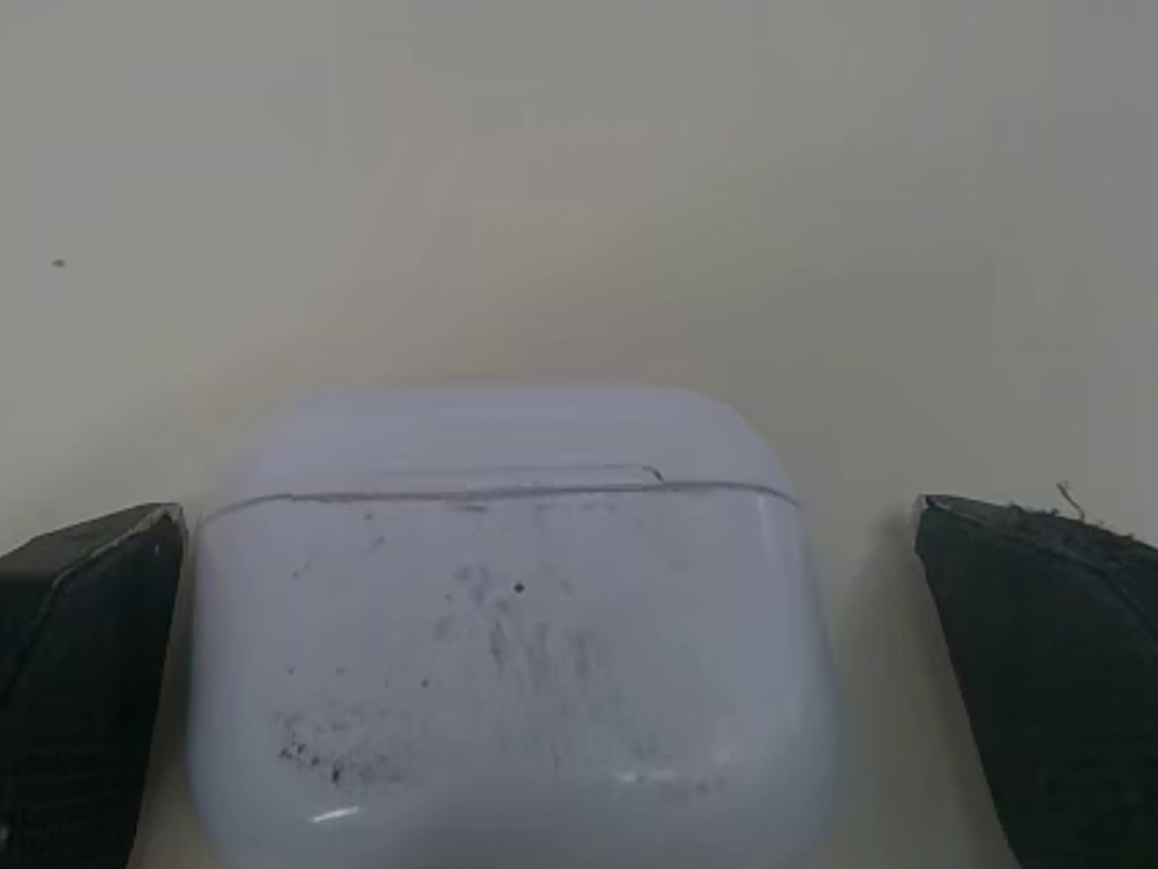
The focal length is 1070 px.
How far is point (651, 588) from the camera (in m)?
0.080
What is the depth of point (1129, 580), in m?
0.072
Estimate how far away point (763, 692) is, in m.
0.078
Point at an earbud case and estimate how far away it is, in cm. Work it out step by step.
Pixel: (512, 662)
Edges: (193, 670), (823, 640)
Span in pixels = sqrt((823 - 193)^2 + (670 - 640)^2) = 631 px
Actual span ≈ 4.9 cm
Distance = focal length * actual span / span in pixels = 1070 * 4.9 / 631 = 8.3 cm
